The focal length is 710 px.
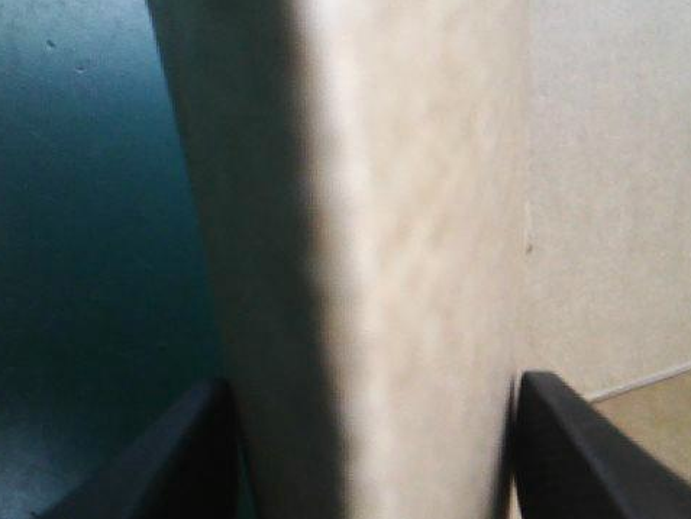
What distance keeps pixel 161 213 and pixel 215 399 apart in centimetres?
13.3

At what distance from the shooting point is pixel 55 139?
8.48 inches

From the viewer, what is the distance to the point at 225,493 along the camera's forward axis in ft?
0.36

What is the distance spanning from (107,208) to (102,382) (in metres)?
0.05

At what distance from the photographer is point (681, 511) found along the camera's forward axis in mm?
76

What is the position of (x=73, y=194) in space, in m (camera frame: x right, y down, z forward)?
(-0.081, -0.019, 0.217)

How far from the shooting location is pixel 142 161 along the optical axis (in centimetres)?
22.7

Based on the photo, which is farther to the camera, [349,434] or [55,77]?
[55,77]

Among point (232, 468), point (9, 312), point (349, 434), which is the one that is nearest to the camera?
point (349, 434)

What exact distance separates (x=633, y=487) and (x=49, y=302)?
17.7cm

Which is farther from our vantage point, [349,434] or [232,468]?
[232,468]

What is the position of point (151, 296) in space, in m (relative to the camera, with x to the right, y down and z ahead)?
(-0.060, 0.011, 0.227)

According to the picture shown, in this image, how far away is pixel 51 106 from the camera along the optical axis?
0.21 metres

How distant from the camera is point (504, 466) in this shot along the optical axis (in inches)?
4.71

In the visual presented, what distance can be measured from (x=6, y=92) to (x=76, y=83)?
0.02 m

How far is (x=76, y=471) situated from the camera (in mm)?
215

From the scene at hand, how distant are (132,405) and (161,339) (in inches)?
0.83

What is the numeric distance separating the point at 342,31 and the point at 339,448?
4.4 centimetres

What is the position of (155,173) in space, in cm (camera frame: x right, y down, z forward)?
(-6.0, -2.7, 22.9)

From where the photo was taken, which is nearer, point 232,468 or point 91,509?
point 91,509

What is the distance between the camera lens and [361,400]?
0.251 ft

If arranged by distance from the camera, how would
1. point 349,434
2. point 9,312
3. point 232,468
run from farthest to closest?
point 9,312 → point 232,468 → point 349,434

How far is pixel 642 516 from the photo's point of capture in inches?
2.97
